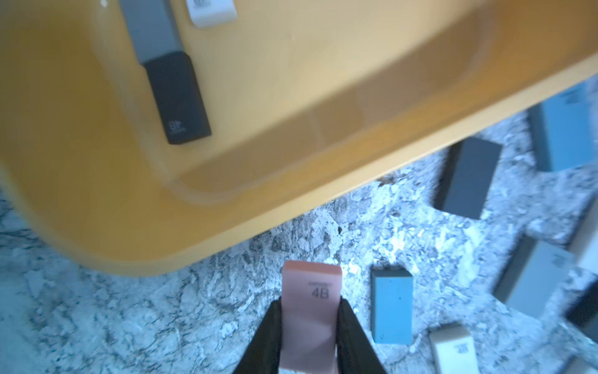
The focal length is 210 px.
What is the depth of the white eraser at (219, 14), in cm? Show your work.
True size ≈ 2.6 cm
Edge pixels: (188, 14), (237, 14)
Apparent size = 237 - 188 = 49 px
Distance = focal length * true size / apparent size = 210 * 2.6 / 49 = 11.1 cm
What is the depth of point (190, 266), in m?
0.145
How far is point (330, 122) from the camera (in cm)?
12.7
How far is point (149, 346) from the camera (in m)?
0.154
